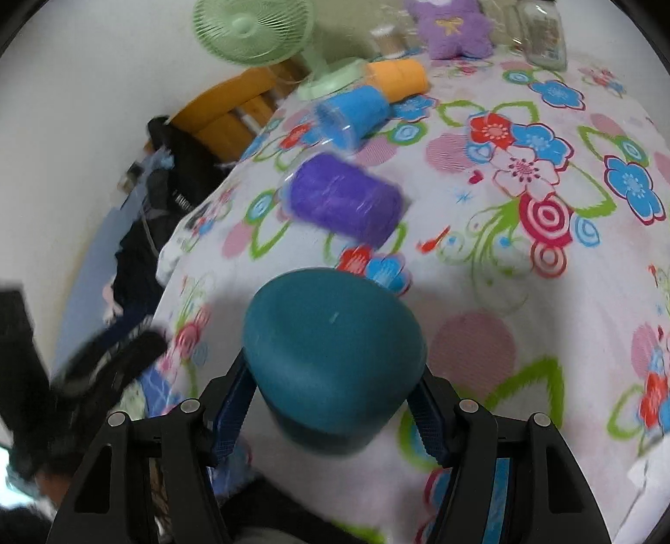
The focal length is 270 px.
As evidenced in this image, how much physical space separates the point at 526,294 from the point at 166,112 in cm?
123.3

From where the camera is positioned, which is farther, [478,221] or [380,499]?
[478,221]

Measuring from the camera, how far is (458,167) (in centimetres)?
21.6

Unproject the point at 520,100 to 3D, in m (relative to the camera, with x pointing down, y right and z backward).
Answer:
(-0.213, 0.227, -0.217)

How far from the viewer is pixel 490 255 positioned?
16.9cm

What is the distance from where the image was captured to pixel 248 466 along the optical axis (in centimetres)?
17.4

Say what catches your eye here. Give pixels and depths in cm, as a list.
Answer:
- teal cup [334, 353]: 7.6 cm

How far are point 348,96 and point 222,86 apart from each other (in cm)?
60.2

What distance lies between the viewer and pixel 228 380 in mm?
83

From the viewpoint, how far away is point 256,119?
0.72 m

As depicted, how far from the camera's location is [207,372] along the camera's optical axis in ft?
0.81

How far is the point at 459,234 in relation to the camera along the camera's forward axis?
188 millimetres

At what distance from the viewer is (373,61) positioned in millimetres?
444

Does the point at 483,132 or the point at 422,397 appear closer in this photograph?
the point at 422,397

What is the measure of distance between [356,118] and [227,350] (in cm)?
28.2

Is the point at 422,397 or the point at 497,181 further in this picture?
the point at 497,181

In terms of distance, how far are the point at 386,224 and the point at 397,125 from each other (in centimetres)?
16.8

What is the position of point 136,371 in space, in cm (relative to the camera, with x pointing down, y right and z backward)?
(5.0, -10.1, -10.1)
